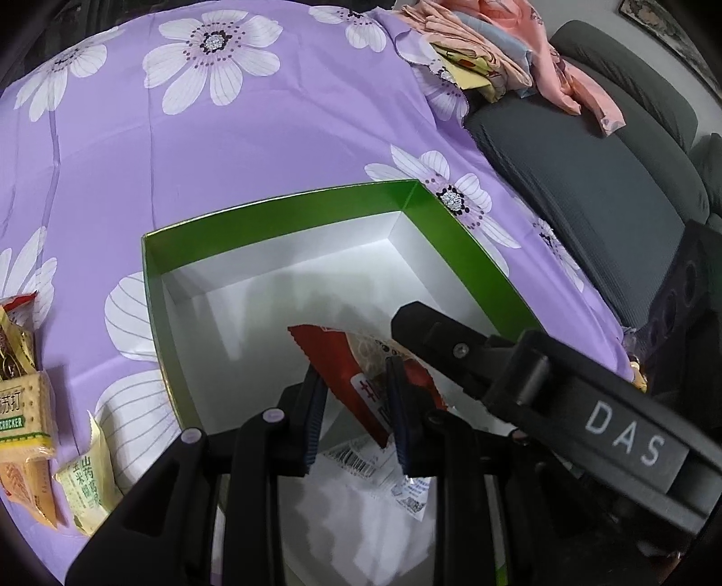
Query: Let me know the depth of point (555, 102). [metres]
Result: approx. 0.407 m
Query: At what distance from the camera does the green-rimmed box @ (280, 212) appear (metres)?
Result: approx. 0.159 m
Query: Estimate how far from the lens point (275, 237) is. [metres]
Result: approx. 0.174 m
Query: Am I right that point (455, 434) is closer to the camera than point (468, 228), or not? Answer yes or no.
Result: yes
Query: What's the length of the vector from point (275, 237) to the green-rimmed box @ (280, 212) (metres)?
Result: approx. 0.021 m
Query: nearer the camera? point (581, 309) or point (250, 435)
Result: point (250, 435)
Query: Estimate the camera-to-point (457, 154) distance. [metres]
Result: approx. 0.403 m
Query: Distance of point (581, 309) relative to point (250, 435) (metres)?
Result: approx. 0.465 m
